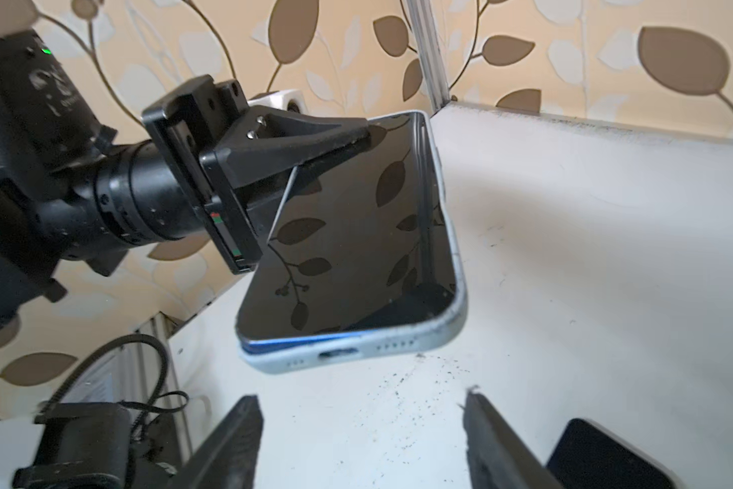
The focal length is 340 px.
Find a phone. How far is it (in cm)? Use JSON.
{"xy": [363, 231], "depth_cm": 12.7}
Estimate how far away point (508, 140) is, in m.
0.592
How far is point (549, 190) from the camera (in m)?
0.476
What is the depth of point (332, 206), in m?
0.145
